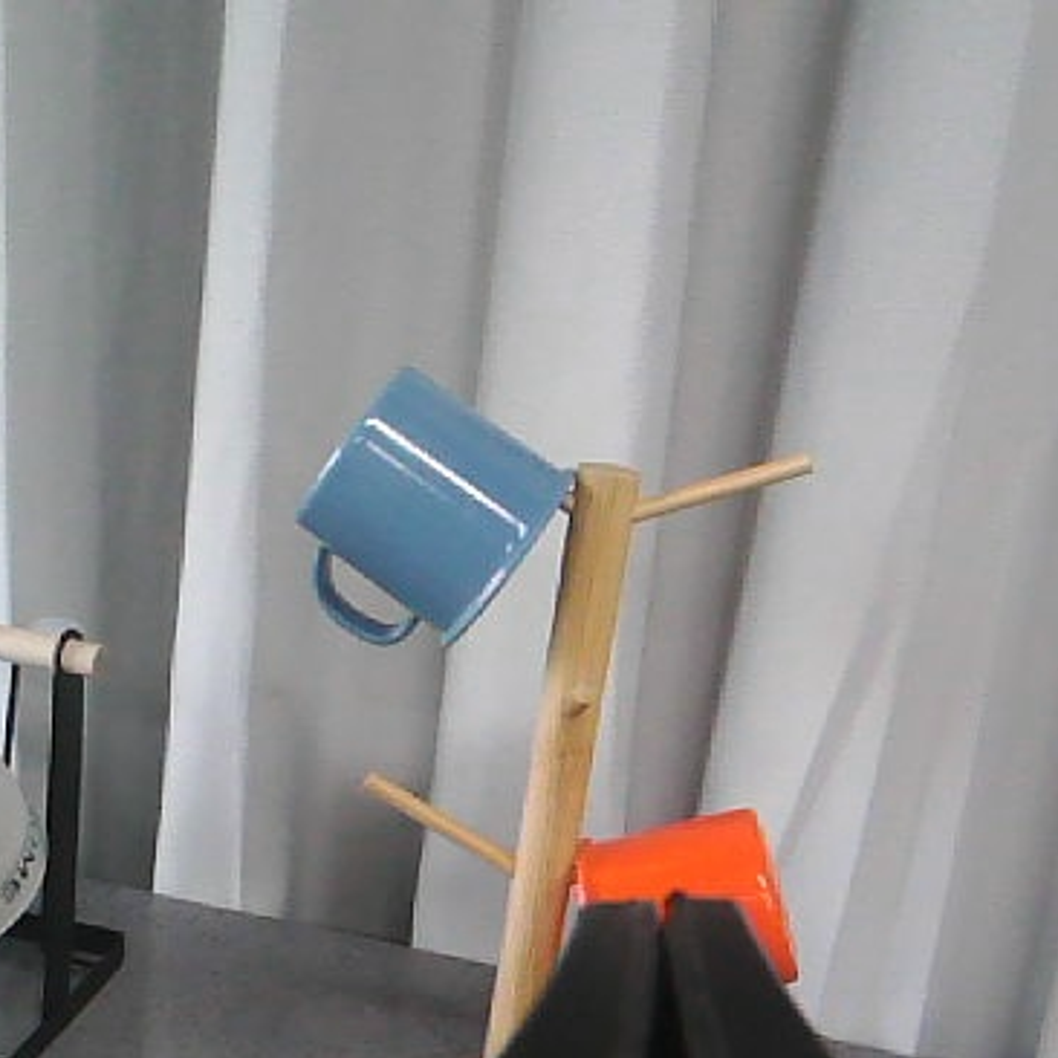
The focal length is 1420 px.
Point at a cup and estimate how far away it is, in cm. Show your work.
Pixel: (429, 498)
Edge pixels: (330, 463), (501, 581)
Size in the image = sqrt((501 - 330)**2 + (581 - 463)**2) = 208 px
Actual size ~ 6.6 cm
Depth = focal length * actual size / size in the image = 1420 * 6.6 / 208 = 45.1 cm
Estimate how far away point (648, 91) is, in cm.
58.2
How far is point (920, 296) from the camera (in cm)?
58.5
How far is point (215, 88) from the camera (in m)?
0.638
